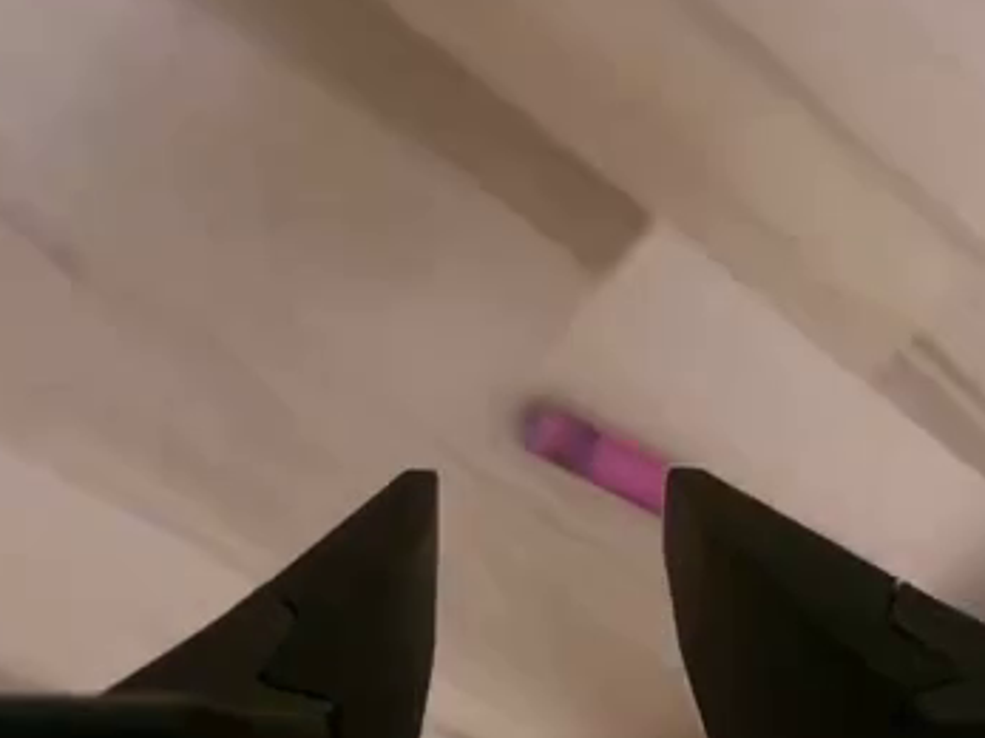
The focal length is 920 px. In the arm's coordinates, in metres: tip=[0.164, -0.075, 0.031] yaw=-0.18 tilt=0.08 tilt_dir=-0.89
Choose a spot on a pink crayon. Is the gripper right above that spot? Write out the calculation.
Pink crayon: at (566, 438)
Going straight down, the gripper lands at: (521, 348)
Gap right in the image ≈ 0.008 m
Gap up in the image ≈ -0.017 m
Image right, in the arm's axes = (cos(yaw), sin(yaw)) = (cos(-0.18), sin(-0.18)) = (0.984, -0.179)
Image up, in the arm's axes = (-sin(yaw), cos(yaw)) = (0.179, 0.984)
Move = gap right × image right + gap up × image up = 0.008 × (0.984, -0.179) + (-0.017) × (0.179, 0.984) = (0.005, -0.018) m
Target = tip + move = (0.164, -0.075) + (0.005, -0.018) = (0.169, -0.093) m
Distance to move = √(0.005² + (-0.018)²) = 0.019 m
Lined up (within 0.02 m)? 0.019 < 0.02, so yes
